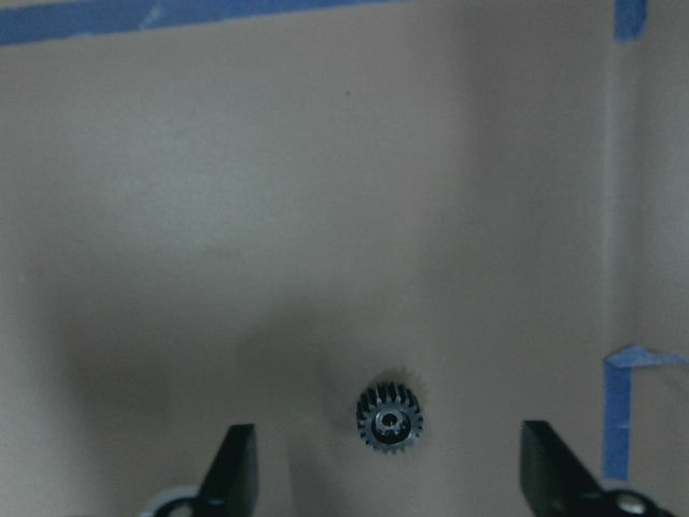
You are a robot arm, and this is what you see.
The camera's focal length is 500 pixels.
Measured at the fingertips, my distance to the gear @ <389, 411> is 1cm.
